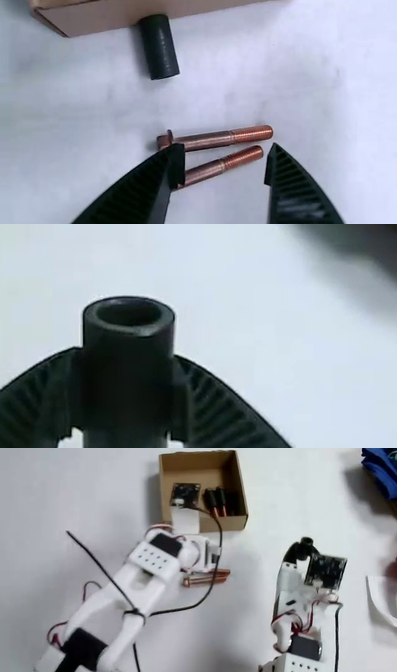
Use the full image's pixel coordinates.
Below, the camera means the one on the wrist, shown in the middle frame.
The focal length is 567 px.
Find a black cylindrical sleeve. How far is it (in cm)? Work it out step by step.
Position in the image: (128, 335)
Edge pixels: (81, 388), (169, 392)
Size in the image = sqrt((169 - 81)**2 + (392 - 388)**2) = 88 px
Actual size ~ 1.9 cm
Depth = focal length * actual size / size in the image = 567 * 1.9 / 88 = 12.2 cm
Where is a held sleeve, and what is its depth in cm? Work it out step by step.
Position in the image: (126, 398)
Edge pixels: (83, 391), (177, 391)
Size in the image = 177 - 83 = 94 px
Actual size ~ 2.1 cm
Depth = focal length * actual size / size in the image = 567 * 2.1 / 94 = 12.7 cm
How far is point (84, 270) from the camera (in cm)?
31.3
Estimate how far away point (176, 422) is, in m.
0.125
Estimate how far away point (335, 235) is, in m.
0.346
